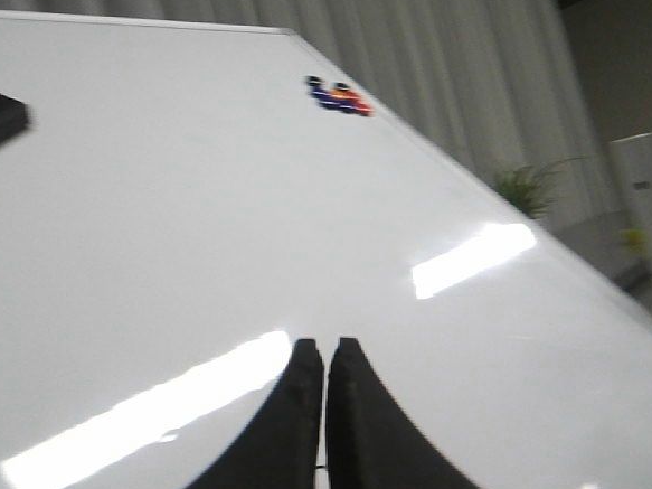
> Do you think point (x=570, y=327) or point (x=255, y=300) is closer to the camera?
Point (x=255, y=300)
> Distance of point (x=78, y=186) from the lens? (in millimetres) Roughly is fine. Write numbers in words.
Four hundred ninety-nine millimetres
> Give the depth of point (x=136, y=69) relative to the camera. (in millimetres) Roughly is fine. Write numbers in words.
Six hundred seventy-seven millimetres
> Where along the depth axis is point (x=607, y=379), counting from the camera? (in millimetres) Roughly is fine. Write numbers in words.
Five hundred thirty-nine millimetres
